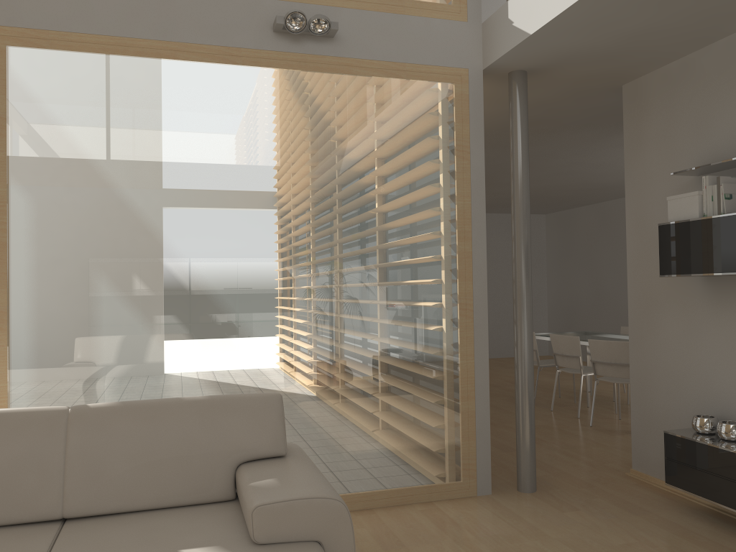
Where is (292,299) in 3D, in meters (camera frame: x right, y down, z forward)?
(-0.44, 0.14, 3.69)

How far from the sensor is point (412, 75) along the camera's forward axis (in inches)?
155

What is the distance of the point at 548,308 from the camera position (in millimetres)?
12161

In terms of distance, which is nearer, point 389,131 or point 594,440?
point 389,131

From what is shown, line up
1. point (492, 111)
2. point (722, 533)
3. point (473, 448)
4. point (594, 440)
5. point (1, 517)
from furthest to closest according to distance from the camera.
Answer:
point (594, 440) > point (492, 111) > point (473, 448) > point (722, 533) > point (1, 517)

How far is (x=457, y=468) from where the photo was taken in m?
3.97

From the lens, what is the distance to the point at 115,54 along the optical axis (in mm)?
3453

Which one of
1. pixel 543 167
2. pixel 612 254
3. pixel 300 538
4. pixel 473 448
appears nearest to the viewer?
pixel 300 538

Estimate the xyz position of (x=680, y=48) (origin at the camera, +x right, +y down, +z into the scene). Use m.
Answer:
(1.85, -1.34, 3.77)

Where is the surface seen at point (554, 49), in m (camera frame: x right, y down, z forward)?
(1.10, -1.33, 3.76)

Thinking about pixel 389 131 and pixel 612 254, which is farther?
pixel 612 254

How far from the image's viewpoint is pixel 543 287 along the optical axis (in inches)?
480

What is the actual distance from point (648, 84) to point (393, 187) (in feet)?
6.13

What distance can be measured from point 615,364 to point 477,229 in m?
2.53

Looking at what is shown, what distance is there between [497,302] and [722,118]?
839cm

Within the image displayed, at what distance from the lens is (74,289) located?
11.0 feet

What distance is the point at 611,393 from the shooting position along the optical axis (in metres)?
7.74

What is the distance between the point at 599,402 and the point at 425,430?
395 cm

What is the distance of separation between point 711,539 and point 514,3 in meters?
3.09

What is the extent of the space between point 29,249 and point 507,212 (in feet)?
31.5

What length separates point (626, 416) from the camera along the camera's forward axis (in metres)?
6.36

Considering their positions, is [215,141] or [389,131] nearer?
[215,141]

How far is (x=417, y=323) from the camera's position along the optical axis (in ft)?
12.8
